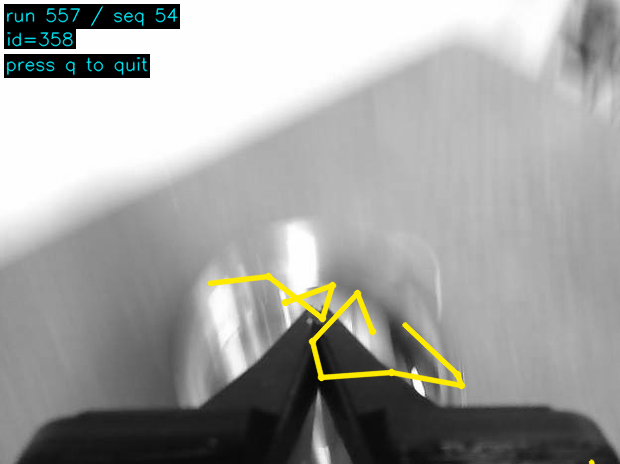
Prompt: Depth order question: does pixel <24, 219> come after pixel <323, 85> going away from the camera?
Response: no

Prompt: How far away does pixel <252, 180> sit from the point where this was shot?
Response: 677 millimeters

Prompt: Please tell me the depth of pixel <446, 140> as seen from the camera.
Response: 740 millimeters

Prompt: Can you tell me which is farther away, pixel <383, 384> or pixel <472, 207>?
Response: pixel <472, 207>

